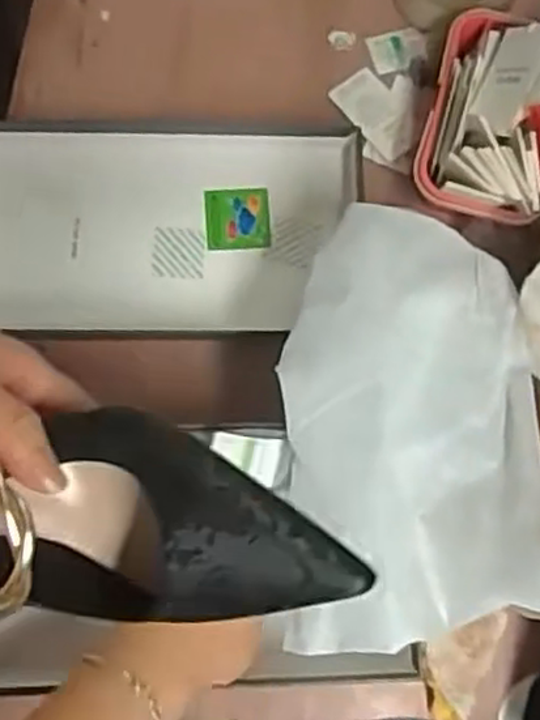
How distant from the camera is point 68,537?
14.43 inches

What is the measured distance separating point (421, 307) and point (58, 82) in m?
0.35

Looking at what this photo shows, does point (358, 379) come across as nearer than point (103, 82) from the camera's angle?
Yes

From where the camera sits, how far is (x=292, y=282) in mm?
650

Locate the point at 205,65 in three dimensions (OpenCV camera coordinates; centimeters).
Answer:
(-5.2, -24.0, 67.4)

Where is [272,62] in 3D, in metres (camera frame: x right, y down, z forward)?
(0.002, -0.245, 0.679)

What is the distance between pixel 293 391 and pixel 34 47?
0.38 m

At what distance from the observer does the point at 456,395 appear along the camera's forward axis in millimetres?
531

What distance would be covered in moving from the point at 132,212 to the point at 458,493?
1.034 feet

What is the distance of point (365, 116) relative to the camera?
67.2cm

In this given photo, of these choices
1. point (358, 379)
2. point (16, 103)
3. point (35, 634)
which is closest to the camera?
point (358, 379)

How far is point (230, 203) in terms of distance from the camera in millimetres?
653

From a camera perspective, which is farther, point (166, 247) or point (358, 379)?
point (166, 247)

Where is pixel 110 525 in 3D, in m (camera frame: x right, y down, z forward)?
(-0.069, 0.071, 0.370)

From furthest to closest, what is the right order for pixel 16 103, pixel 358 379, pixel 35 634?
pixel 16 103 > pixel 35 634 > pixel 358 379

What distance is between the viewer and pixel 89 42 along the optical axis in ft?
2.19

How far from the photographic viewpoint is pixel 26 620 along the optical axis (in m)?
0.59

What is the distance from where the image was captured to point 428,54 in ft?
2.21

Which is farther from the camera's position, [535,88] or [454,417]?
[535,88]

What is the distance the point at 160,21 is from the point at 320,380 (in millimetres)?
359

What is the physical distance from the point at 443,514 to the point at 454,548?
0.072 ft

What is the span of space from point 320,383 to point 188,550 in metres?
0.20

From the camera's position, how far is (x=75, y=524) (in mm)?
367
